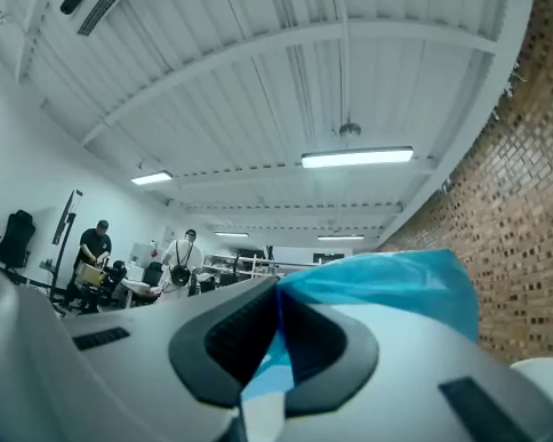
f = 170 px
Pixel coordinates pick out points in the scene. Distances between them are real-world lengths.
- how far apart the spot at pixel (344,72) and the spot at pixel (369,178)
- 1.63 m
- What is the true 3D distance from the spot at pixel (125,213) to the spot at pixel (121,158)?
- 1.20 m
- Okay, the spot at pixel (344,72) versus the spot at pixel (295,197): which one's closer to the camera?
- the spot at pixel (344,72)
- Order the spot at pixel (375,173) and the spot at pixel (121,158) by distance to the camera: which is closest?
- the spot at pixel (375,173)
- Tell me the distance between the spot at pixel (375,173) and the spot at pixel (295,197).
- 1.57 m
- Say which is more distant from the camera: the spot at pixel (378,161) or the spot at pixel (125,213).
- the spot at pixel (125,213)
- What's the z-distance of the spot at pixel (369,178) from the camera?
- 2.36 m
